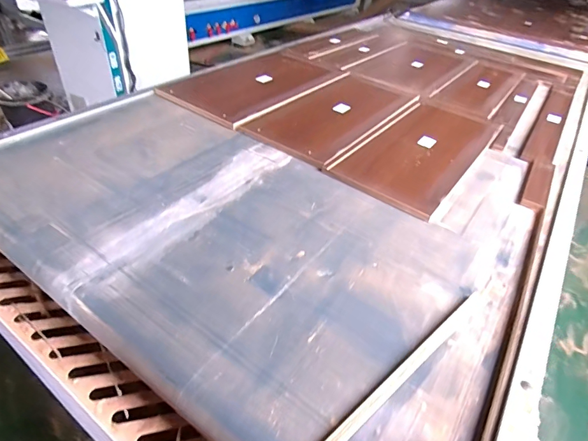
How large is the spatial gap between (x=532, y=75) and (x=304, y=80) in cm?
124.9

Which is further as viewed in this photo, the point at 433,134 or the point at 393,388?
the point at 433,134

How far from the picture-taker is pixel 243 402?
0.57 m

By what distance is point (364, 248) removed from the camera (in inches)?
33.22

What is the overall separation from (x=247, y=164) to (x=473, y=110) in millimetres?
962

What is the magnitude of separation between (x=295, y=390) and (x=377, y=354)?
0.514 feet

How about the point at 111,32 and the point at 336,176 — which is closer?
the point at 336,176

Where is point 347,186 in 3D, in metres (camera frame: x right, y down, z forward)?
(0.142, -0.091, 1.018)

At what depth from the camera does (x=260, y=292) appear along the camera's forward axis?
28.79 inches

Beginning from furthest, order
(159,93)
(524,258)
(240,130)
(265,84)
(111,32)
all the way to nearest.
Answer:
(111,32) → (265,84) → (159,93) → (240,130) → (524,258)

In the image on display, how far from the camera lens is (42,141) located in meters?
1.06

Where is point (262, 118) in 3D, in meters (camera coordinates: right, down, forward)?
(-0.106, -0.345, 1.302)

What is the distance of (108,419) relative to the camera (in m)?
0.67

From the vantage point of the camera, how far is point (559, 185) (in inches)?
43.83

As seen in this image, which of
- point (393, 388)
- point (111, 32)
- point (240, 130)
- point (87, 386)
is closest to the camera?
point (393, 388)

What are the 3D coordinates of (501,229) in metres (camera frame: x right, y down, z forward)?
(0.516, 0.021, 0.955)

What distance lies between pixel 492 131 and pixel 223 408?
126.8 cm

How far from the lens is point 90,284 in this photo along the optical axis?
71.9 cm

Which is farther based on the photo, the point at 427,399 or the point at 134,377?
the point at 134,377

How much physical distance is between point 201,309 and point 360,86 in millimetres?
1237

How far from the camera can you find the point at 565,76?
79.81 inches

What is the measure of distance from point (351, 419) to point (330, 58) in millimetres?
1687

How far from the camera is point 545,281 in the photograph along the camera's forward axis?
2.644ft
